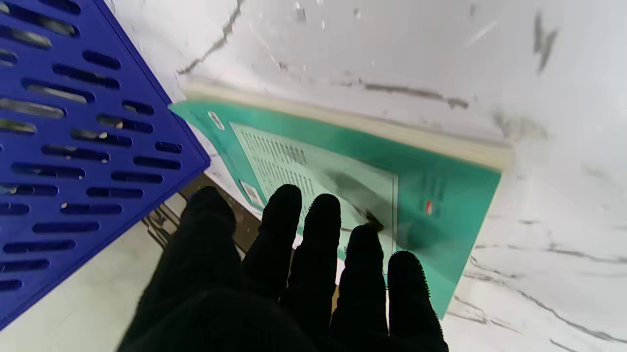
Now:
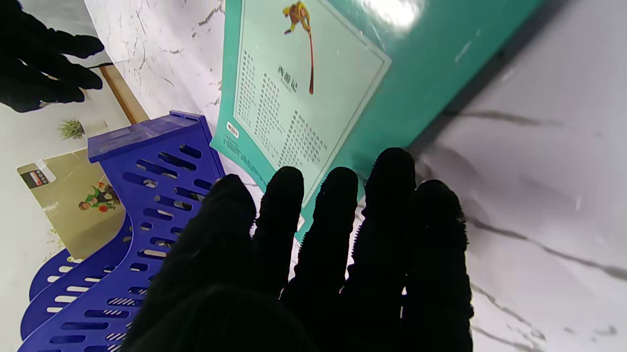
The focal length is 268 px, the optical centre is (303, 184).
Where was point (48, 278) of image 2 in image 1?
out of view
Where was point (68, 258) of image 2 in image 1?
out of view
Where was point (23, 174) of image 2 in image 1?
out of view
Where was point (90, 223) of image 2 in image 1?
out of view
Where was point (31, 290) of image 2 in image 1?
out of view
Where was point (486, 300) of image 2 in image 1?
out of view
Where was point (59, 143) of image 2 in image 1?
out of view
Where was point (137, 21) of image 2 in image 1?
out of view
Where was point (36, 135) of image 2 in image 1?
out of view
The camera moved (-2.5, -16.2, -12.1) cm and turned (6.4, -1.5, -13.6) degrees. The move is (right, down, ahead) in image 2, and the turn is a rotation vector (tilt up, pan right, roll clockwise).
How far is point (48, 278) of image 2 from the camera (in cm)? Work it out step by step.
In image 1: out of view, so can't triangulate
Depth ≈ 39.7 cm
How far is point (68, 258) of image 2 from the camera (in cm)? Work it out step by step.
In image 1: out of view, so can't triangulate
Depth ≈ 40.7 cm
